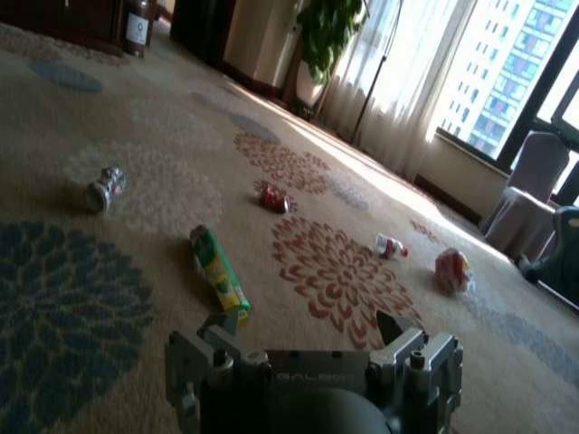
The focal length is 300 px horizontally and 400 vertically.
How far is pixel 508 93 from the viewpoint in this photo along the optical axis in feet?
9.943

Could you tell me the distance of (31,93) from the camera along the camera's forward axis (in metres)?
0.964

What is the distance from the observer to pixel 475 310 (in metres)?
1.256

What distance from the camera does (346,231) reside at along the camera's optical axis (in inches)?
50.77

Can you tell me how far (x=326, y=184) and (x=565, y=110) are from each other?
2.687 m

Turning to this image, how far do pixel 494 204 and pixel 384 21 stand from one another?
1.909 m

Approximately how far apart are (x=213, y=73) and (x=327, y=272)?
237.6 centimetres

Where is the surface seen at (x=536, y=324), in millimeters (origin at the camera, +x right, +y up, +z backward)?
(1233, -393, -1469)

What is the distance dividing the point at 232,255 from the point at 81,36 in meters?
1.505

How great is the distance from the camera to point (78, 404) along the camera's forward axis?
0.391 meters

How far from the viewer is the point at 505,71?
118.64 inches

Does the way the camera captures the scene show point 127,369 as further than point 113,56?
No

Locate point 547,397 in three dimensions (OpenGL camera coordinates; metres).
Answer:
(0.844, -0.438, -0.962)

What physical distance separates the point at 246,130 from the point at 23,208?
51.37 inches

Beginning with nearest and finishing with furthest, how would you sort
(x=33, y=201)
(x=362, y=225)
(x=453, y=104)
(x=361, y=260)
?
(x=33, y=201) → (x=361, y=260) → (x=362, y=225) → (x=453, y=104)

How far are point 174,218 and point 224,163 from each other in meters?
0.499

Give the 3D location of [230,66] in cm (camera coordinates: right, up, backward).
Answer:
(-65.5, 122.9, -312.2)

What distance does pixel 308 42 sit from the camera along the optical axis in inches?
112.09

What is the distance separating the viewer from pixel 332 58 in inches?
116.35

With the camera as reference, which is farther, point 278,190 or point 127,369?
point 278,190

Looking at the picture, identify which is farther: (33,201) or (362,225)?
(362,225)

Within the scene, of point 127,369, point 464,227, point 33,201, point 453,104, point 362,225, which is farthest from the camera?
point 453,104

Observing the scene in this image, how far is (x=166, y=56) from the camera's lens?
7.842 ft
